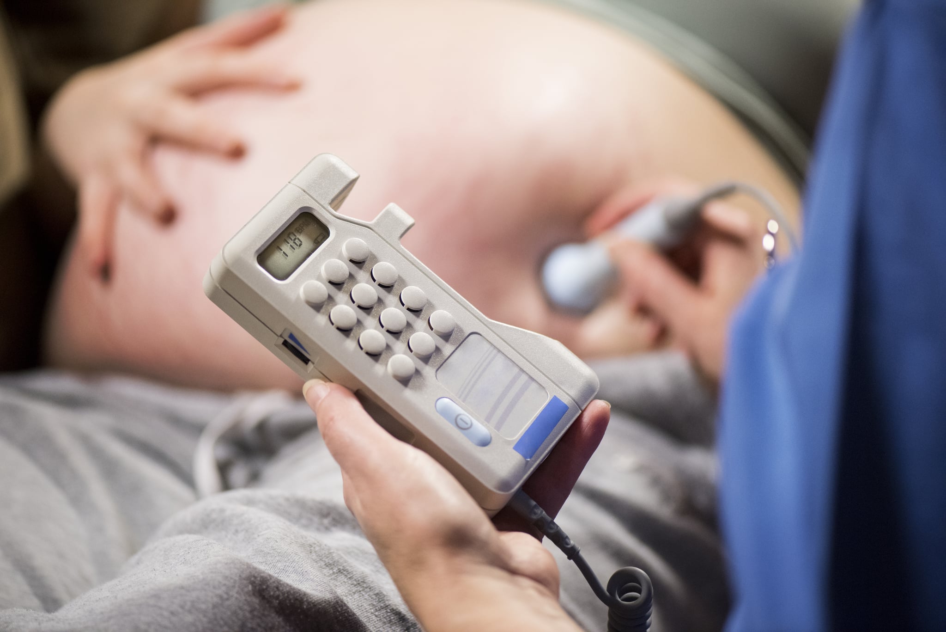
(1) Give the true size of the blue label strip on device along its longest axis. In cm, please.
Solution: Approximately 2.3 centimeters.
